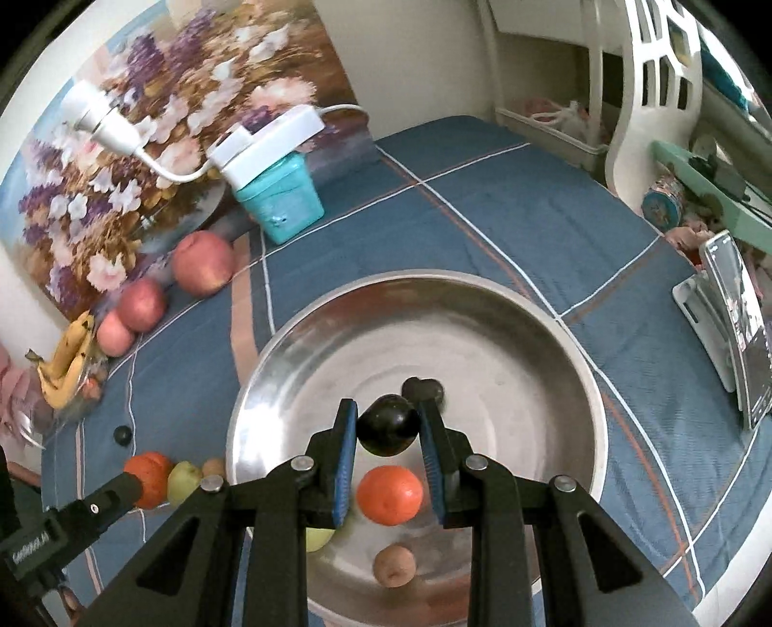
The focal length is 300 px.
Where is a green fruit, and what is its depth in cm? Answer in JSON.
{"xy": [319, 539], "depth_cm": 14.2}
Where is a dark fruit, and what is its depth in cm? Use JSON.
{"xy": [424, 389], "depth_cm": 17.5}
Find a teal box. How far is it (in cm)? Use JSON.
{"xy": [282, 202], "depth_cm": 28.1}
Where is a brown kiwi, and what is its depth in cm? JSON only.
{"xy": [394, 565], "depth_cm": 12.4}
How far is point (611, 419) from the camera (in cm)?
14.6
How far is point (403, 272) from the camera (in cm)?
20.6
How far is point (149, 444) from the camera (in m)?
0.227
